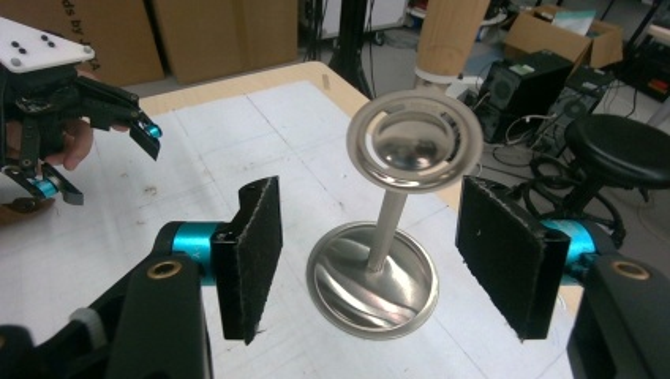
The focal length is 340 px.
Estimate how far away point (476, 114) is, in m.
1.704
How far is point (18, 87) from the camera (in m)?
0.284
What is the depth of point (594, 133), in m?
1.008
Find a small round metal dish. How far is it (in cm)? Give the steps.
Location: (378, 303)
Endpoints: (307, 281), (436, 281)
Span in the image = 436 - 307 = 129 px
Physical span ~ 14.4 cm
Depth = focal length * physical span / span in the image = 340 * 14.4 / 129 = 38.0 cm
